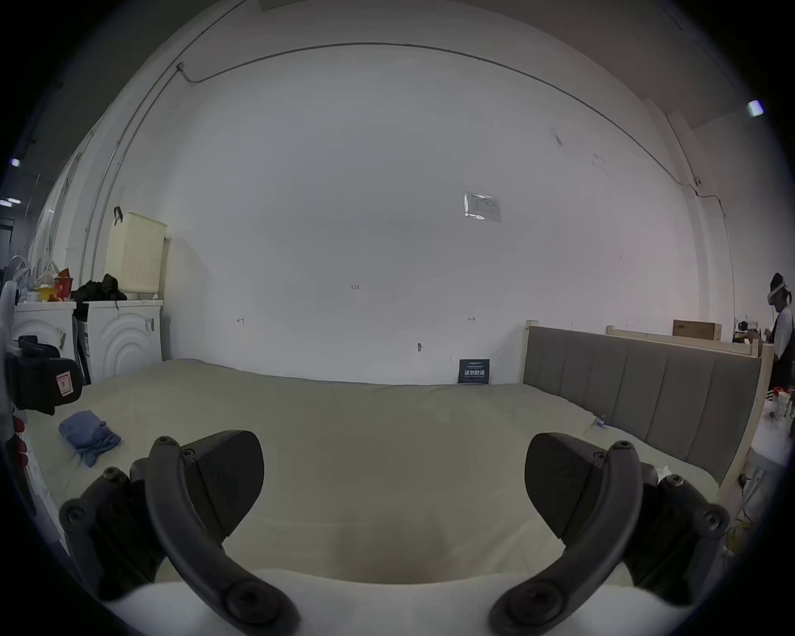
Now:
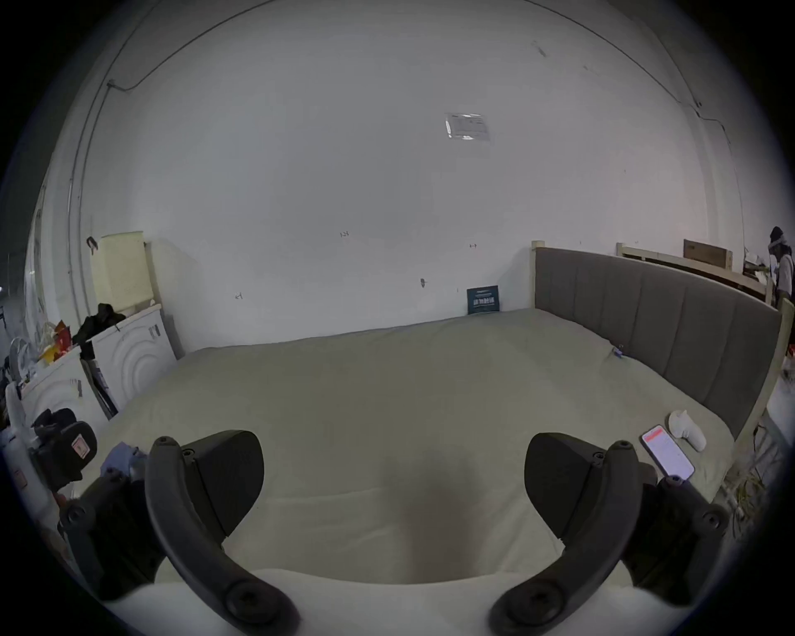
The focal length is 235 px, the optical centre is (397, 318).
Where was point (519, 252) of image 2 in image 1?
[513, 330]
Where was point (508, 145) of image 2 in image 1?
[516, 228]
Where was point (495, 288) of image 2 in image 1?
[486, 362]
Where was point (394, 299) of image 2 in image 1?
[389, 358]
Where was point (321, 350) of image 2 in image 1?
[311, 391]
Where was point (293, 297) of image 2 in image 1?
[293, 335]
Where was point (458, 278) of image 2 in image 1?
[452, 348]
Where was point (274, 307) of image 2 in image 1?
[272, 339]
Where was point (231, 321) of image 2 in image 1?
[226, 342]
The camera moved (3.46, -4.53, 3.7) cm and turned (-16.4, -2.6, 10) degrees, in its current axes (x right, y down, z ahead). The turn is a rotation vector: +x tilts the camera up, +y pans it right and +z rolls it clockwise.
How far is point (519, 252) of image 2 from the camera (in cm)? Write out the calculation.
In image 1: (513, 330)
Lens distortion: too large to triangulate
Depth by eye: about 110.2 cm
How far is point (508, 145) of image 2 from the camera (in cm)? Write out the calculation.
In image 1: (516, 228)
Lens distortion: too large to triangulate
Depth by eye: about 92.1 cm
